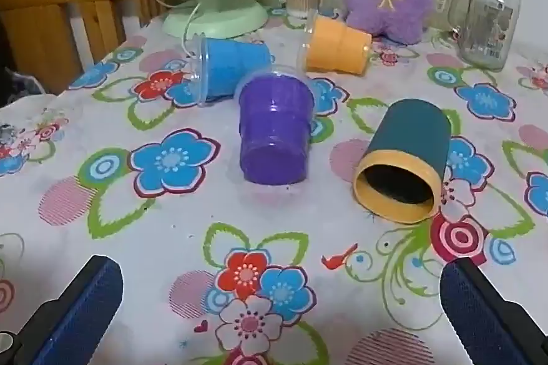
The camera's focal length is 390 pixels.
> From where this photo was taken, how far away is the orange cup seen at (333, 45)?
Approximately 43.9 cm.
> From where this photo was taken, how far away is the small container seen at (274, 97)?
Approximately 31.3 cm.
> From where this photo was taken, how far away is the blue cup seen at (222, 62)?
Approximately 38.9 cm.
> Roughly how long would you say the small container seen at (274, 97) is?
Approximately 10.1 cm.
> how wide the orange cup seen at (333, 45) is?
Approximately 8.0 cm.
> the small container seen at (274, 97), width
Approximately 6.1 cm.
